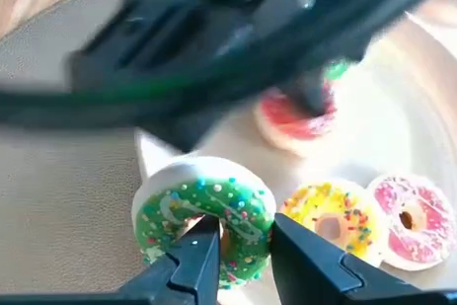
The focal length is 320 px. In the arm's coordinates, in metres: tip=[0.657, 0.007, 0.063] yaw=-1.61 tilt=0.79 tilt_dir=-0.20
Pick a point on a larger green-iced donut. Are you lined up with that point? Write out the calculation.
Larger green-iced donut: at (228, 204)
Where the gripper would land if lowered vertically: (248, 225)
Offset right in the picture ≈ -0.011 m
Offset up in the picture ≈ 0.001 m
Picture right, in the arm's axes = (cos(yaw), sin(yaw)) = (cos(-1.61), sin(-1.61)) = (-0.039, -0.999)
Picture up, in the arm's axes = (-sin(yaw), cos(yaw)) = (0.999, -0.039)
Move = offset right · picture right + offset up · picture up = -0.011 · (-0.039, -0.999) + 0.001 · (0.999, -0.039) = (0.001, 0.011) m
New position = tip + move = (0.657, 0.007) + (0.001, 0.011) = (0.658, 0.018) m
Length of the move = √(0.001² + 0.011²) = 0.011 m
Lined up (within 0.02 m)? 0.011 < 0.02, so yes
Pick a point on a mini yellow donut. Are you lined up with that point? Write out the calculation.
Mini yellow donut: at (326, 221)
Where the gripper would land if lowered vertically: (248, 225)
Offset right in the picture ≈ 0.047 m
Offset up in the picture ≈ 0.012 m
Picture right, in the arm's axes = (cos(yaw), sin(yaw)) = (cos(-1.61), sin(-1.61)) = (-0.039, -0.999)
Picture up, in the arm's axes = (-sin(yaw), cos(yaw)) = (0.999, -0.039)
Move = offset right · picture right + offset up · picture up = 0.047 · (-0.039, -0.999) + 0.012 · (0.999, -0.039) = (0.010, -0.047) m
New position = tip + move = (0.657, 0.007) + (0.010, -0.047) = (0.667, -0.040) m
Length of the move = √(0.010² + (-0.047)²) = 0.048 m
Lined up (within 0.02 m)? 0.048 ≥ 0.02, so no
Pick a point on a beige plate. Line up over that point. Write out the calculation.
Beige plate: at (450, 120)
Where the gripper would land if lowered vertically: (248, 225)
Offset right in the picture ≈ 0.137 m
Offset up in the picture ≈ 0.078 m
Picture right, in the arm's axes = (cos(yaw), sin(yaw)) = (cos(-1.61), sin(-1.61)) = (-0.039, -0.999)
Picture up, in the arm's axes = (-sin(yaw), cos(yaw)) = (0.999, -0.039)
Move = offset right · picture right + offset up · picture up = 0.137 · (-0.039, -0.999) + 0.078 · (0.999, -0.039) = (0.073, -0.140) m
New position = tip + move = (0.657, 0.007) + (0.073, -0.140) = (0.730, -0.133) m
Length of the move = √(0.073² + (-0.140)²) = 0.158 m
Lined up before the move (within 0.02 m)? 0.158 ≥ 0.02, so no
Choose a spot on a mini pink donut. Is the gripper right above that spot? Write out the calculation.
Mini pink donut: at (411, 219)
Where the gripper would land if lowered vertically: (248, 225)
Offset right in the picture ≈ 0.094 m
Offset up in the picture ≈ 0.016 m
Picture right, in the arm's axes = (cos(yaw), sin(yaw)) = (cos(-1.61), sin(-1.61)) = (-0.039, -0.999)
Picture up, in the arm's axes = (-sin(yaw), cos(yaw)) = (0.999, -0.039)
Move = offset right · picture right + offset up · picture up = 0.094 · (-0.039, -0.999) + 0.016 · (0.999, -0.039) = (0.012, -0.095) m
New position = tip + move = (0.657, 0.007) + (0.012, -0.095) = (0.669, -0.088) m
Length of the move = √(0.012² + (-0.095)²) = 0.096 m
Lined up (within 0.02 m)? 0.096 ≥ 0.02, so no
